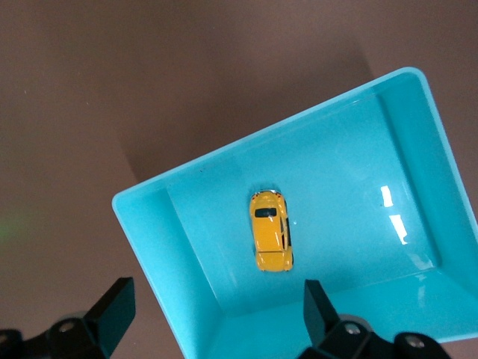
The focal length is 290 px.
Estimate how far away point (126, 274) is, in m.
0.456
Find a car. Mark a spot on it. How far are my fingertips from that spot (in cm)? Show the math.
Where the fingertips would meet: pixel (221, 286), depth ≈ 16.4 cm
Car: pixel (271, 241), depth ≈ 34.8 cm
Ahead = object depth - fingertip depth = 34.8 - 16.4 = 18.4 cm
Right of the fingertips ≈ 4.8 cm
Down from the fingertips ≈ 1.3 cm
Straight-line distance = √(ahead² + right² + down²) = √(18.4² + 4.8² + 1.3²) = 19.1 cm
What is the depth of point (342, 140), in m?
0.339
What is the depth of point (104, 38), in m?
0.386
